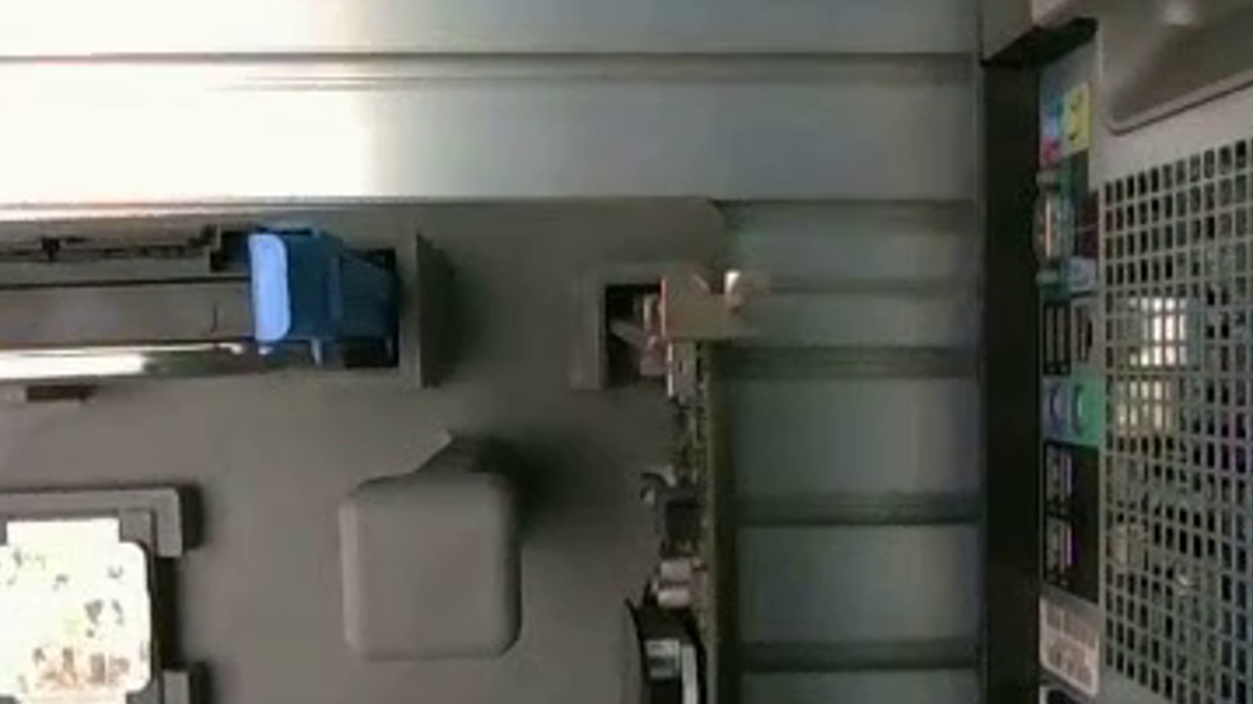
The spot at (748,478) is 0 millimetres above the table.
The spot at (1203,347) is 103 millimetres above the table.
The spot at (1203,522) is 103 millimetres above the table.
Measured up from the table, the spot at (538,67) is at 0 millimetres.
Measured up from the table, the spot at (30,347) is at 155 millimetres.
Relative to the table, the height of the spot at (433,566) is 145 millimetres.
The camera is 370 millimetres above the table.
